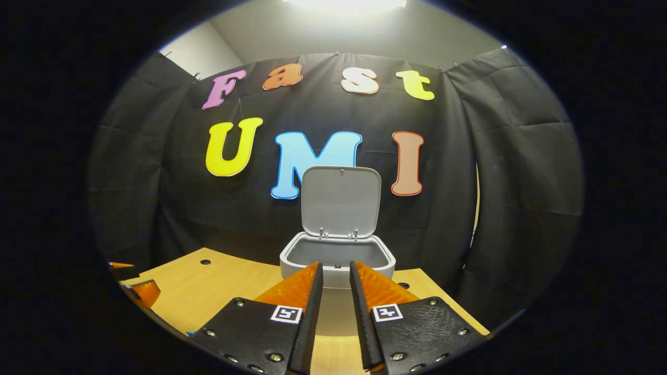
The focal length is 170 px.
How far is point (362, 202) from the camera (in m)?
0.40
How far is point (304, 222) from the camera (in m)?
0.41
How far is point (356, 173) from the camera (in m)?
0.38
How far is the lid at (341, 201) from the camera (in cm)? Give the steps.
Real size ≈ 19.0 cm
Opposite edges: (301, 200), (379, 202)
Size in pixels = √((379 − 301)² + (202 − 200)²) = 78 px
Distance = focal length × real size ÷ size in pixels = 170 × 19.0 ÷ 78 = 41.4 cm
